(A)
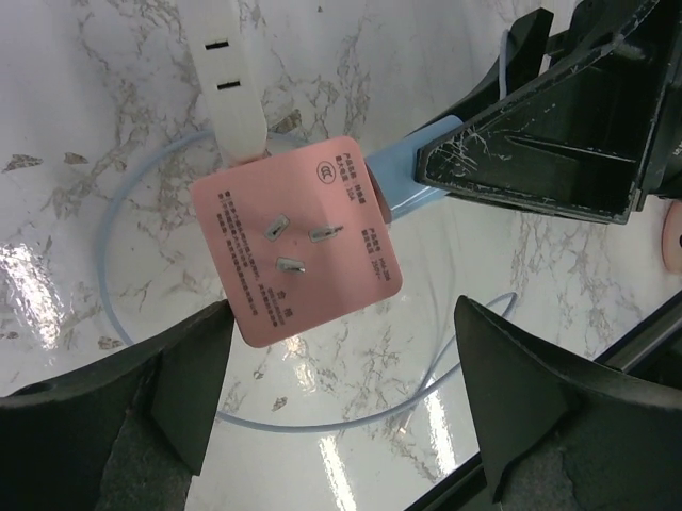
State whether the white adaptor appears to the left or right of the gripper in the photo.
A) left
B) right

A) left

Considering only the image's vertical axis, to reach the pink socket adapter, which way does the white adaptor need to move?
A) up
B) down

B) down

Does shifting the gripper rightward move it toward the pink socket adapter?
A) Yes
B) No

B) No

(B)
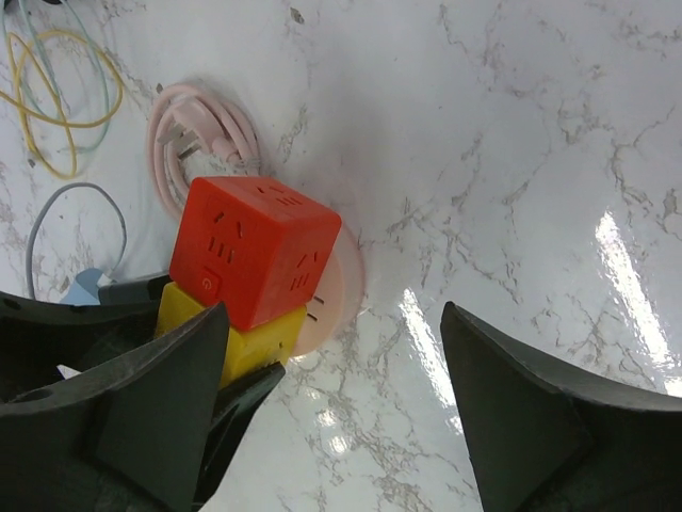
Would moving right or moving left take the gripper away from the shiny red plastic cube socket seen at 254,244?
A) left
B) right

B) right

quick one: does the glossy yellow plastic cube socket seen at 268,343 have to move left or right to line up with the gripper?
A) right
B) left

A) right

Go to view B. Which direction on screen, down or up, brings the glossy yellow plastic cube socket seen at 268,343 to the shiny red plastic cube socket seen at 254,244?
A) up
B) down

A) up

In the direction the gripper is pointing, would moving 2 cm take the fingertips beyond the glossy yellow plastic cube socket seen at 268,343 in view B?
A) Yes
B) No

B) No

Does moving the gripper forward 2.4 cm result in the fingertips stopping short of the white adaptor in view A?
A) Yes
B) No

A) Yes

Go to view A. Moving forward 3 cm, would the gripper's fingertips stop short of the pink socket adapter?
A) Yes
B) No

B) No

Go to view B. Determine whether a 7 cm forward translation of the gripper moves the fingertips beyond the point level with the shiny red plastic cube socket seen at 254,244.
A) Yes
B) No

A) Yes

